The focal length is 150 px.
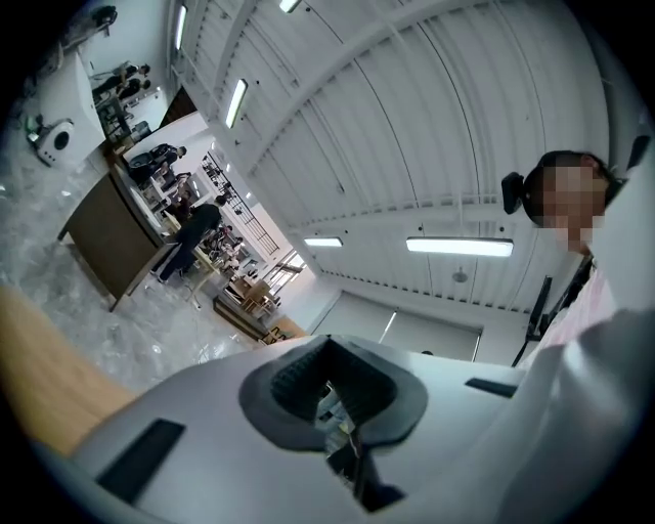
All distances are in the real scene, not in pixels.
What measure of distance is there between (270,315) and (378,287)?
320.8 centimetres

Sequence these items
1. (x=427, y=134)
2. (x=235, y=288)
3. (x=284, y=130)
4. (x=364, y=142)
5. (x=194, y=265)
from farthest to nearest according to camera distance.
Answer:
(x=235, y=288), (x=194, y=265), (x=284, y=130), (x=364, y=142), (x=427, y=134)

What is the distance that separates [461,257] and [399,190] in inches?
46.67

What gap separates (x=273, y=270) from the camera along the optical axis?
504.6 centimetres

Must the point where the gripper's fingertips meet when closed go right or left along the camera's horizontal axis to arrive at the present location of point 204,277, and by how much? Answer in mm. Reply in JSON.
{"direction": "left", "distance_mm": 1960}

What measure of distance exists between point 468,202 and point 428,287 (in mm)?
1663

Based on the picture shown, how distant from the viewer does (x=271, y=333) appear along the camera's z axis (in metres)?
3.32

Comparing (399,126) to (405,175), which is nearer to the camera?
(399,126)

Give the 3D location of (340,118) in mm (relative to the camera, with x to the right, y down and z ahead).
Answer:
(134, -1589, 1370)

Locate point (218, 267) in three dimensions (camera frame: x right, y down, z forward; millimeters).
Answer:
(-1752, 134, 2157)

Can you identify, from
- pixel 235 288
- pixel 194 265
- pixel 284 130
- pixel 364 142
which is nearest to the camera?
pixel 364 142

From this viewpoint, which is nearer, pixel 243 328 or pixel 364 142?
pixel 364 142

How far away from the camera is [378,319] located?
118.28 inches

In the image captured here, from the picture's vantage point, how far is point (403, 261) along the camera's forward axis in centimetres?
239.8

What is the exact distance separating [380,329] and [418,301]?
3.007 ft

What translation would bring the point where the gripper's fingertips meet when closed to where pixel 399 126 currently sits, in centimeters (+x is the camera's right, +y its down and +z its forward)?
(67.1, -132.2, 100.8)

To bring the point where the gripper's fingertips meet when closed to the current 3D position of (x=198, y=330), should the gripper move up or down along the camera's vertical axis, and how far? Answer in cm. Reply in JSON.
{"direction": "down", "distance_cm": 83.1}

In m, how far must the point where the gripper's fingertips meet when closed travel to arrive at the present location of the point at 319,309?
3.90

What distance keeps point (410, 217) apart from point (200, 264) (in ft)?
13.74

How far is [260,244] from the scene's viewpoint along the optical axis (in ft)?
16.41

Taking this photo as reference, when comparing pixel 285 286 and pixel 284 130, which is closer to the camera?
pixel 284 130

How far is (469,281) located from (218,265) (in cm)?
382.9

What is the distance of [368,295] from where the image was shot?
334.2cm

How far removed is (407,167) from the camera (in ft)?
4.51

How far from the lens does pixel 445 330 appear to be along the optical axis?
82.96 inches

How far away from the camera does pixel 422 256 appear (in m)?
2.08

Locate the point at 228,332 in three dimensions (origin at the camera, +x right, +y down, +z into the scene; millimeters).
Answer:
(-1798, 1319, 2350)
